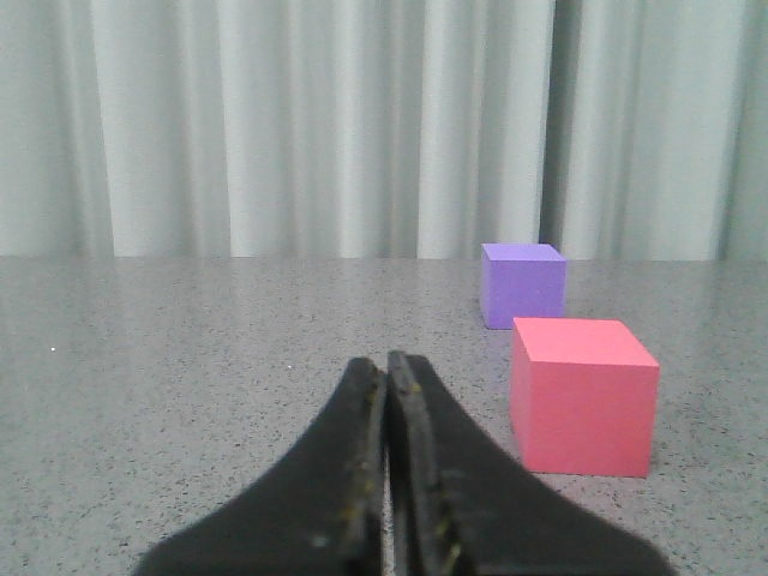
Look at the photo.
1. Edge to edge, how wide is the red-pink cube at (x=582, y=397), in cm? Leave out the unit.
7.8
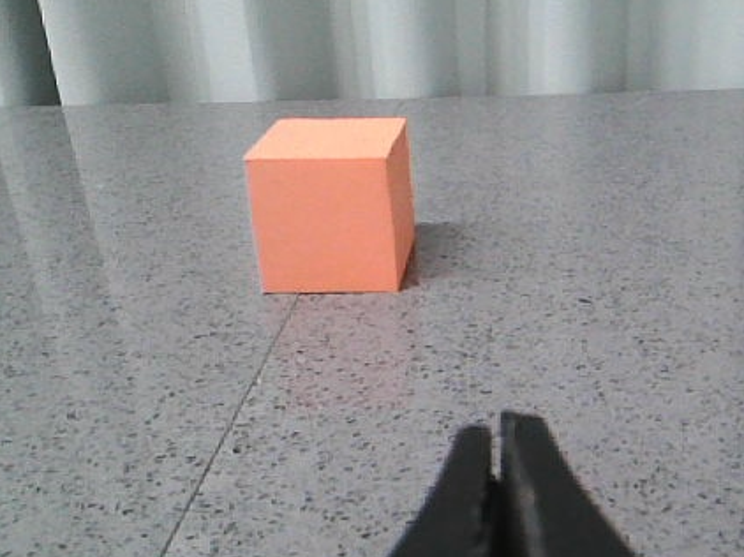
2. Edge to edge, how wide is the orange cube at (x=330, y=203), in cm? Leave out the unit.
7.4
